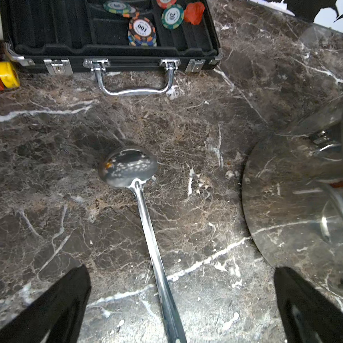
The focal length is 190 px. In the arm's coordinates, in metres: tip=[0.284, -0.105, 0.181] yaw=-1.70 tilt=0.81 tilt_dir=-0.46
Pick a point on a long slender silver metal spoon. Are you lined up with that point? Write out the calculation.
Long slender silver metal spoon: at (147, 225)
Going straight down, the gripper lands at: (139, 245)
Offset right in the image ≈ 0.008 m
Offset up in the image ≈ 0.023 m
Image right, in the arm's axes = (cos(yaw), sin(yaw)) = (cos(-1.70), sin(-1.70)) = (-0.129, -0.992)
Image up, in the arm's axes = (-sin(yaw), cos(yaw)) = (0.992, -0.129)
Move = offset right * image right + offset up * image up = 0.008 * (-0.129, -0.992) + 0.023 * (0.992, -0.129) = (0.022, -0.011) m
Goal = tip + move = (0.284, -0.105) + (0.022, -0.011) = (0.306, -0.116) m
Distance to move = sqrt(0.022^2 + (-0.011)^2) = 0.025 m
Lined up (within 0.02 m)? 0.025 >= 0.02, so no
